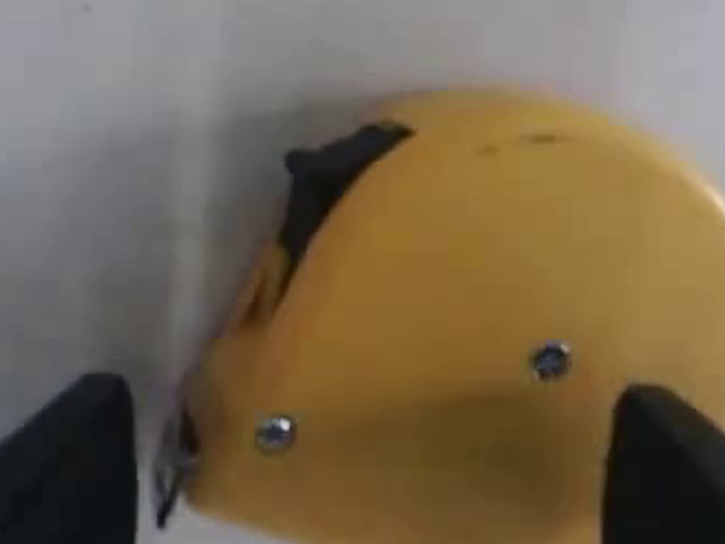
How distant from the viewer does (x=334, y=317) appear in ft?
0.375

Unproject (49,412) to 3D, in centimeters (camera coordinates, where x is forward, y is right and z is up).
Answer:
(10.6, -3.0, -1.3)

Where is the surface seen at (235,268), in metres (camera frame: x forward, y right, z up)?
(0.130, -0.015, 0.000)

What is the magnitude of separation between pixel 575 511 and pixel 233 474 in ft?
0.135

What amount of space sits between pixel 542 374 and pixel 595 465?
1.4cm

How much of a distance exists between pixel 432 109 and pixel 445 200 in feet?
0.043

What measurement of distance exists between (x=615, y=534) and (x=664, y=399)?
0.016 m

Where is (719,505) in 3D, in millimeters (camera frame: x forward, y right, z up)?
(92, 29, -19)

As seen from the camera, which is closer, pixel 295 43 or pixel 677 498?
pixel 677 498

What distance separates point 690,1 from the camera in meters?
0.137

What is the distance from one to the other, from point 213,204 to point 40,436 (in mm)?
38

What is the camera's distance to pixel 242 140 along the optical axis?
0.413 ft

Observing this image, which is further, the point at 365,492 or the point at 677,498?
the point at 365,492

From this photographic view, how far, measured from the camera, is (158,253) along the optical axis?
0.417ft

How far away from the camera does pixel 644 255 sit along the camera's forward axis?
123 mm

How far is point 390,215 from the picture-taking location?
0.113m

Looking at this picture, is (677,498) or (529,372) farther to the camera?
(529,372)

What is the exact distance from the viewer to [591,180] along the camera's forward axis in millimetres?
119

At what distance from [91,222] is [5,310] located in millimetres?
14

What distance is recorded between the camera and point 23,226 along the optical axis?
0.400 ft

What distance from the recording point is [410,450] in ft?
0.398
